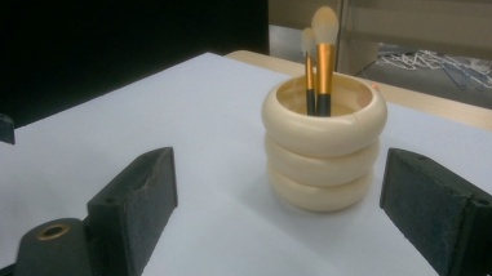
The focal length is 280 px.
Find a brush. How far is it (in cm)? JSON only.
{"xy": [324, 19], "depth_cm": 24.9}
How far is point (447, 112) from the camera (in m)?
0.407
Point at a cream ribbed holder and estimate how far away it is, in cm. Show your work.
Pixel: (320, 148)
Endpoints: (264, 147), (378, 139)
Span in the image = √((378 − 264)² + (147 − 139)²) = 114 px
Real span ≈ 9.3 cm
Distance from the camera = focal length × real span / span in the image = 280 × 9.3 / 114 = 22.8 cm
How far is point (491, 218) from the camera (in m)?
0.064
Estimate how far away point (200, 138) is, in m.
0.368
